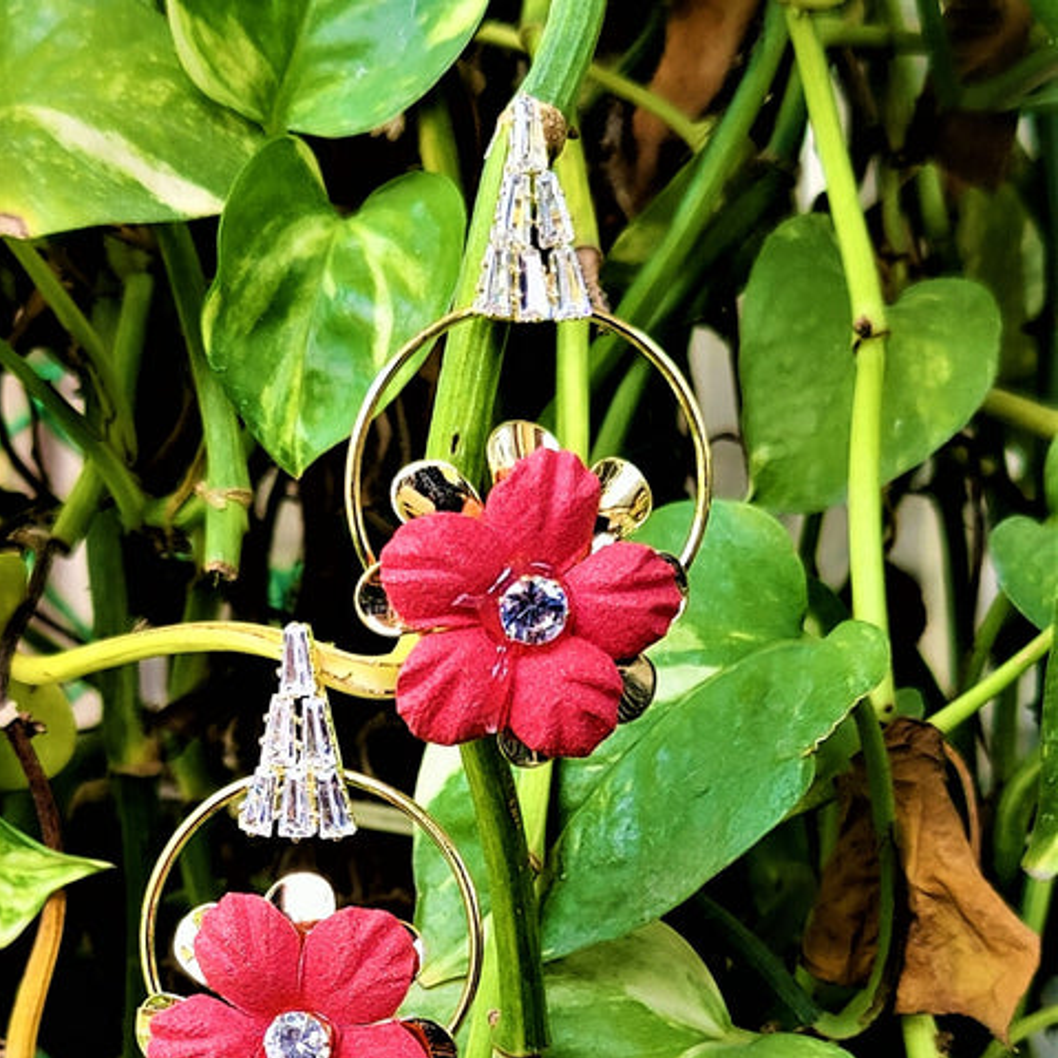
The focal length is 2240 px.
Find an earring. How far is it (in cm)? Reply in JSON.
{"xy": [537, 526], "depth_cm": 20.5}
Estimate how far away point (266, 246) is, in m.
0.261
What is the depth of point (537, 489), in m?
0.204
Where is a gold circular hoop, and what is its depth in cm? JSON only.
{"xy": [601, 321], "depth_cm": 22.5}
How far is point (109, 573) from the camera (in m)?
0.340
